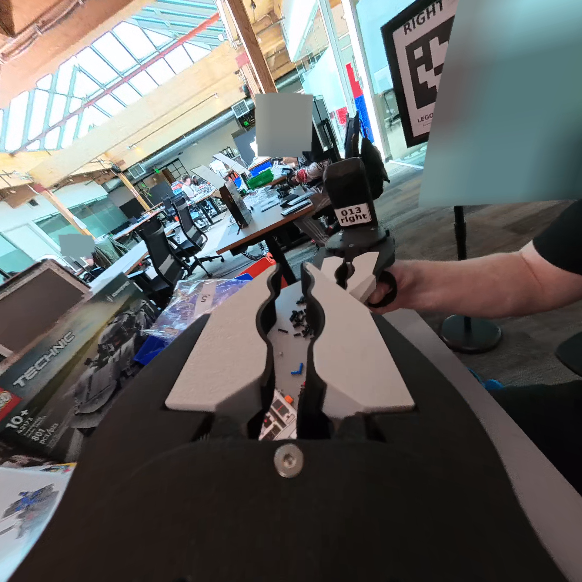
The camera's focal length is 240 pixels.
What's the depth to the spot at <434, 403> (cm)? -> About 6.4 centimetres from the camera.
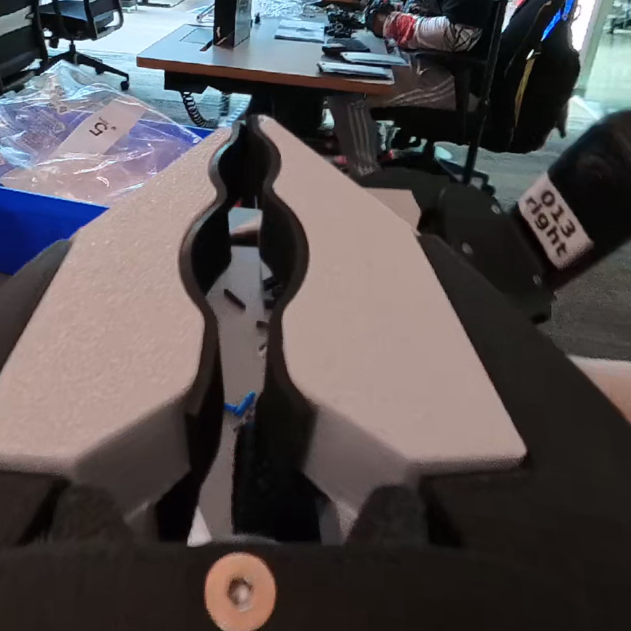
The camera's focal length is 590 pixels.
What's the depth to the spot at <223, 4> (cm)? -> About 167.7 centimetres from the camera.
